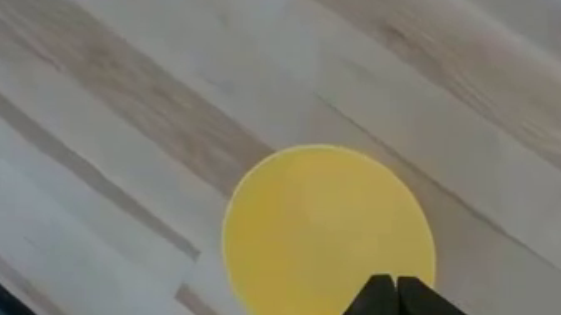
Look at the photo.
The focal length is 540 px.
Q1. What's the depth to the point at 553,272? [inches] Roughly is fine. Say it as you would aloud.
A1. eleven inches

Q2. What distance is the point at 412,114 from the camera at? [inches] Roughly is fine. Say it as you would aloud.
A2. twelve inches

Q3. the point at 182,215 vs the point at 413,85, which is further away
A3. the point at 182,215

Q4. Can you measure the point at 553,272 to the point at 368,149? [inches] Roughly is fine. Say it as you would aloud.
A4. five inches

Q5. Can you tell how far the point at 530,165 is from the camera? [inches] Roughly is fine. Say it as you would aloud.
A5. eleven inches

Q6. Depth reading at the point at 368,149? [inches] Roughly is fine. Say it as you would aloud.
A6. twelve inches

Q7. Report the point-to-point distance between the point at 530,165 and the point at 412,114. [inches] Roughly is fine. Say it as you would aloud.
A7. three inches

